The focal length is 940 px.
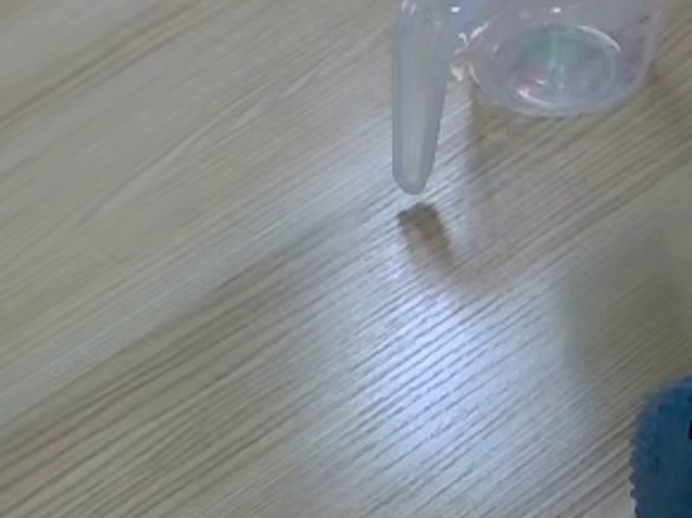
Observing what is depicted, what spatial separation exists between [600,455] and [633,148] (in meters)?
0.142

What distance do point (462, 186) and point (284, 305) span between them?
0.298 ft

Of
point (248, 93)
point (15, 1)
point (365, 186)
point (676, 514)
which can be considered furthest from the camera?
point (15, 1)

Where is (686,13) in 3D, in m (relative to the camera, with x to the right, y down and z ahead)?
(0.147, -0.106, 0.453)

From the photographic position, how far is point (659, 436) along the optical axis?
0.111 metres

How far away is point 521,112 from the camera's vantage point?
16.83 inches

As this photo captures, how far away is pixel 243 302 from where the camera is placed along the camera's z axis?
0.383 meters

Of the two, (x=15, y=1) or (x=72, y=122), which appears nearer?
(x=72, y=122)

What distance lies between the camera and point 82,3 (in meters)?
0.535

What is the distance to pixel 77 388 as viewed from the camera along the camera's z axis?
14.40 inches

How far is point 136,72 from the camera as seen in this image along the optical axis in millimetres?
489

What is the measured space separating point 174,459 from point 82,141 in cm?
19.3

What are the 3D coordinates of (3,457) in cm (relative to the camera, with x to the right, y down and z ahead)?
(-13.5, 7.8, 34.9)

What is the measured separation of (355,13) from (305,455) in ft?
0.816

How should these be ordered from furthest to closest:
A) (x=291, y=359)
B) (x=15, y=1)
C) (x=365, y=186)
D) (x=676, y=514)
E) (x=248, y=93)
(x=15, y=1), (x=248, y=93), (x=365, y=186), (x=291, y=359), (x=676, y=514)

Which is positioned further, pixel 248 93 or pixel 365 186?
pixel 248 93

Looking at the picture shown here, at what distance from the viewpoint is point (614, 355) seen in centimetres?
34.6

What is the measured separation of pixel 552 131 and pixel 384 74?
0.086m

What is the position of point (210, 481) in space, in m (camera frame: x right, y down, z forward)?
(-0.049, 0.081, 0.332)

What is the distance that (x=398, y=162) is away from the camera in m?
0.394

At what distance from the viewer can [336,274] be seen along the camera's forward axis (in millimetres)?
386

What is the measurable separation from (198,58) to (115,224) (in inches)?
4.43

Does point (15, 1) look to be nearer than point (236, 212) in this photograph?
No
